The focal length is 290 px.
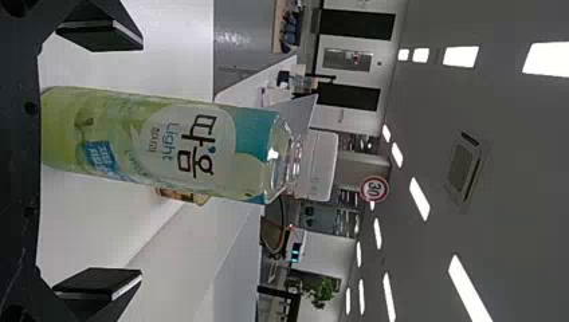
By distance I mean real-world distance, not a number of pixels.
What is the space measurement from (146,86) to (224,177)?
17.9 centimetres

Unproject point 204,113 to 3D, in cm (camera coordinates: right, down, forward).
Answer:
(-4.5, -2.6, 16.2)

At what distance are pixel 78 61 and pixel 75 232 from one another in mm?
128

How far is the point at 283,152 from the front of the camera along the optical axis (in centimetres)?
17.0

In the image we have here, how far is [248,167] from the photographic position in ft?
0.506

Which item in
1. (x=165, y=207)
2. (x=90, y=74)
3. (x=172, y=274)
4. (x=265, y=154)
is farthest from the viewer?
(x=165, y=207)

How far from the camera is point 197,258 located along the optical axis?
0.309 meters

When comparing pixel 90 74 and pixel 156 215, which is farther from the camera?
pixel 156 215

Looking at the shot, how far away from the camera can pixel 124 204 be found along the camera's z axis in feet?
0.894

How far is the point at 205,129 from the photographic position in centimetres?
15.7

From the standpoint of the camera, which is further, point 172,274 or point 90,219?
point 172,274

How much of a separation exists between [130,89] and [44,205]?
0.384 ft

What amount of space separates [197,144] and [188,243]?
0.689 ft

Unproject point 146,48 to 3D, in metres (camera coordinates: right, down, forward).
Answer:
(-0.130, -0.105, 0.272)

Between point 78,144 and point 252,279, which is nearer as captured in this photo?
point 78,144

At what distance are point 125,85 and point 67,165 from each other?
0.337 feet

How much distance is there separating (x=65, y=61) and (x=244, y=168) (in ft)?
0.486

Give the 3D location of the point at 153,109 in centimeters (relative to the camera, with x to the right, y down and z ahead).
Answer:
(-7.4, -2.9, 16.4)

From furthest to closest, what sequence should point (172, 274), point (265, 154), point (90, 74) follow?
point (172, 274), point (90, 74), point (265, 154)

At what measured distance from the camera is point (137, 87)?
0.267m

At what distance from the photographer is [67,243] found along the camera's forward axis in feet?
0.707

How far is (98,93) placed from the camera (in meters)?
0.176

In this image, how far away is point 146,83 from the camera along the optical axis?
28.0 cm
